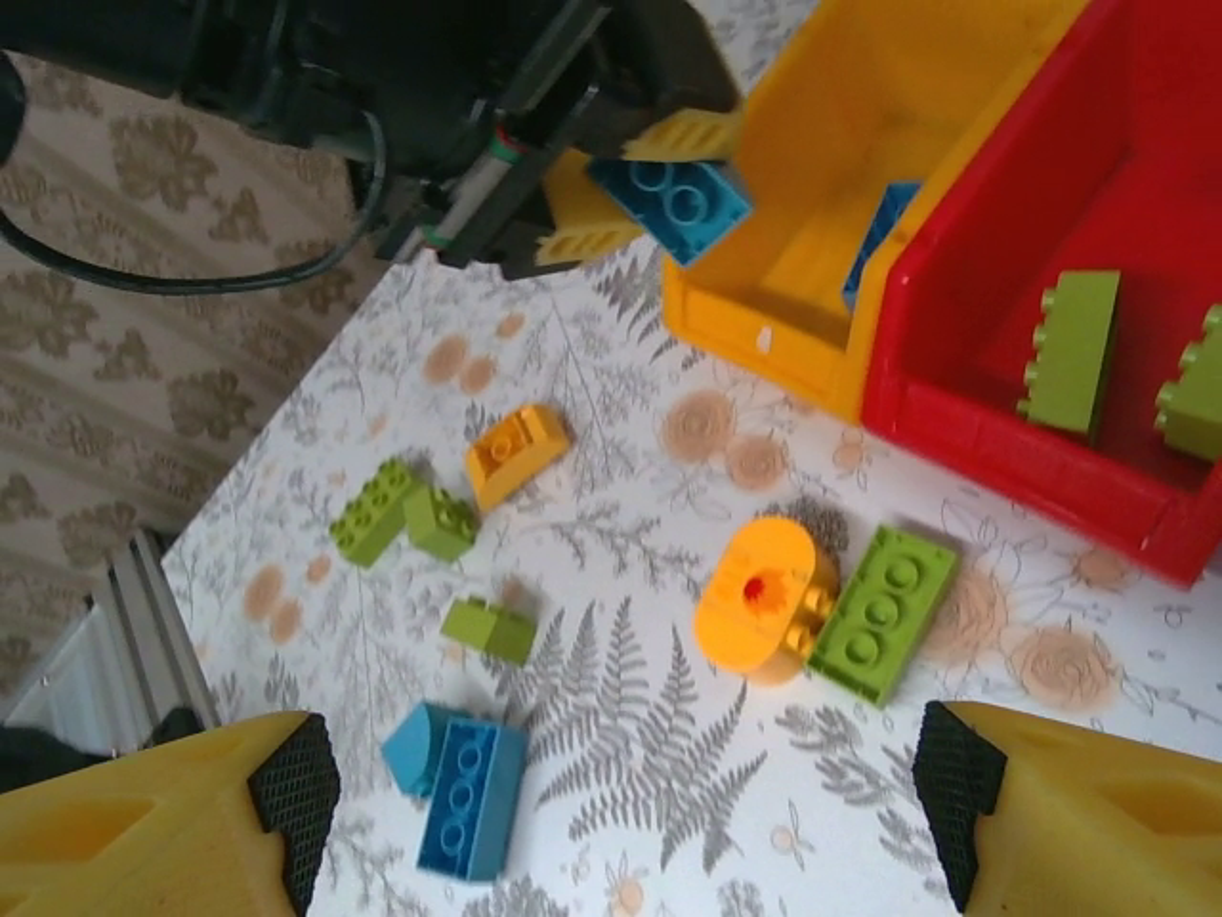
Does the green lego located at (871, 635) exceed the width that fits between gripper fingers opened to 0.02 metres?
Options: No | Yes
Yes
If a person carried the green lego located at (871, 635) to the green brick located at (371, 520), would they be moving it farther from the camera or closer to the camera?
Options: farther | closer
farther
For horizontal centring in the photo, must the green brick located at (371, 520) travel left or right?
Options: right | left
right
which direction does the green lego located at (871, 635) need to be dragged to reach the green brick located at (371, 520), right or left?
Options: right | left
left
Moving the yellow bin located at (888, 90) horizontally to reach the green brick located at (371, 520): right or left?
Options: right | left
left
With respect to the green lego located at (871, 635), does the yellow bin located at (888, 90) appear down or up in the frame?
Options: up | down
up
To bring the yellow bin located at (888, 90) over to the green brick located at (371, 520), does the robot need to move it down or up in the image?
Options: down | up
down
